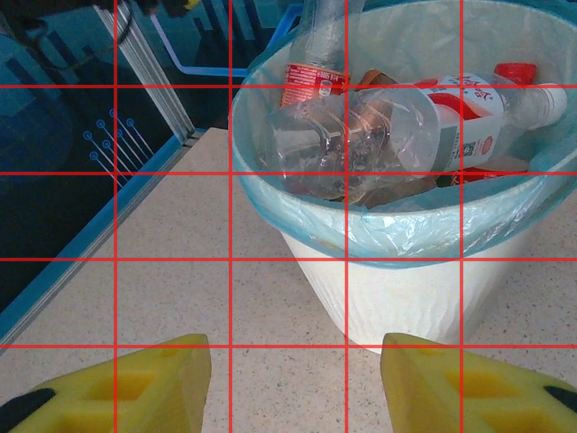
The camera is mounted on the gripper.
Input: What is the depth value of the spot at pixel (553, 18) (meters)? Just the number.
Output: 0.264
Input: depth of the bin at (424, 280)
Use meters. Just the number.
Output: 0.243
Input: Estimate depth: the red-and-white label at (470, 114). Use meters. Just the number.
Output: 0.231
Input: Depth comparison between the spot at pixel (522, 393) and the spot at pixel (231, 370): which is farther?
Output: spot at pixel (231, 370)
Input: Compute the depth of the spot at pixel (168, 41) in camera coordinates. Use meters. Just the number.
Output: 0.697
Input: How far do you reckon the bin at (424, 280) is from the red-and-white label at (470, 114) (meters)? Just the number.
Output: 0.115
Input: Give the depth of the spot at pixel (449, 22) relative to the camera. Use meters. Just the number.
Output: 0.326
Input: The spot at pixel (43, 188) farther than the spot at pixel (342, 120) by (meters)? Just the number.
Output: 0.430
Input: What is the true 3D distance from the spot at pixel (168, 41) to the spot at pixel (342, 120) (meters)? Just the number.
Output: 0.610
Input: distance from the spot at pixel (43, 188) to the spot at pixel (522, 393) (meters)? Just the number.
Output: 0.798
